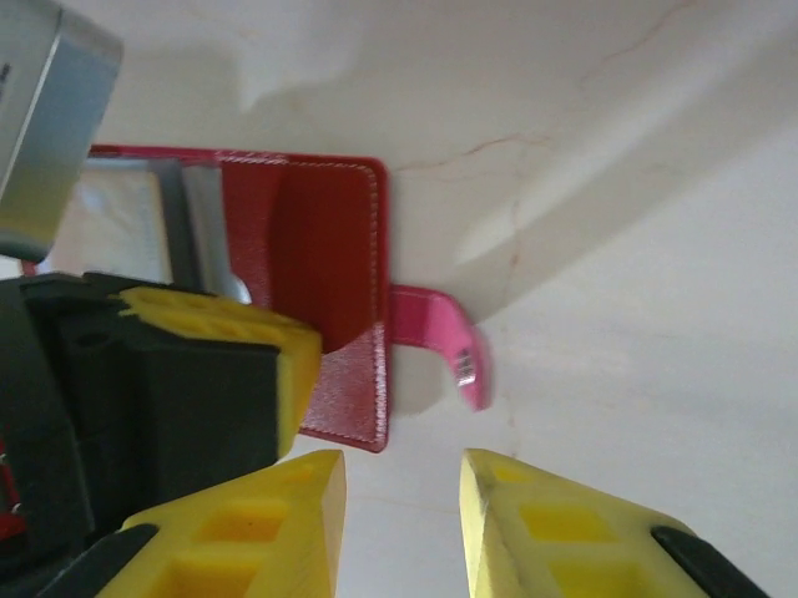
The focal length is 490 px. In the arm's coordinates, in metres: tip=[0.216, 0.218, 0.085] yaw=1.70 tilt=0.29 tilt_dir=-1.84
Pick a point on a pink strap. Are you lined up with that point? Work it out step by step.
Pink strap: pixel (439, 339)
Where the gripper would land: (461, 331)
Offset right in the image ~ -0.008 m
Offset up in the image ~ -0.004 m
Image right, in the arm's axes = (cos(yaw), sin(yaw)) = (cos(1.70), sin(1.70)) = (-0.129, 0.992)
Image up, in the arm's axes = (-sin(yaw), cos(yaw)) = (-0.992, -0.129)
Move = offset right * image right + offset up * image up = -0.008 * (-0.129, 0.992) + (-0.004) * (-0.992, -0.129) = (0.005, -0.007) m
New position = tip + move = (0.216, 0.218) + (0.005, -0.007) = (0.221, 0.211) m
Distance to move = sqrt(0.005**2 + (-0.007)**2) = 0.009 m
Lined up (within 0.02 m)? 0.009 < 0.02, so yes
